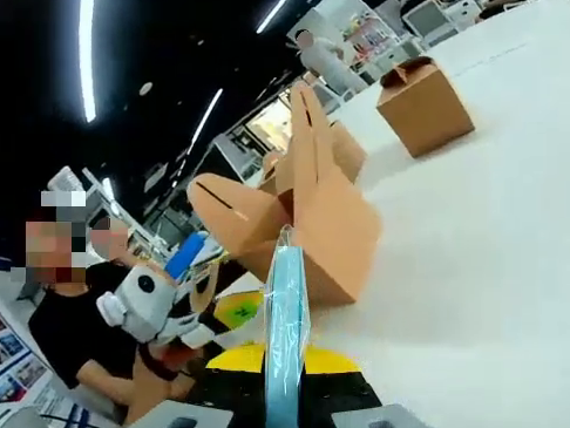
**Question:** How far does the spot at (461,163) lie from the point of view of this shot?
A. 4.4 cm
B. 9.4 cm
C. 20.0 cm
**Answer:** C

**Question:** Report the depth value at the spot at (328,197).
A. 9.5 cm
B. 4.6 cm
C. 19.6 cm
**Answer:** C

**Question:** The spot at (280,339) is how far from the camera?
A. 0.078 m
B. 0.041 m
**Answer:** A

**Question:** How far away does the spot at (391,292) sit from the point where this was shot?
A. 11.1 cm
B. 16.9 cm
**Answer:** B

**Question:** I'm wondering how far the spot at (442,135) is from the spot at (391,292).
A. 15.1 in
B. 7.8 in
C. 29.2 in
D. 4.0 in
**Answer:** B

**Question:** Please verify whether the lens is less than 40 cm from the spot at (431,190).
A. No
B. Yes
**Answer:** B

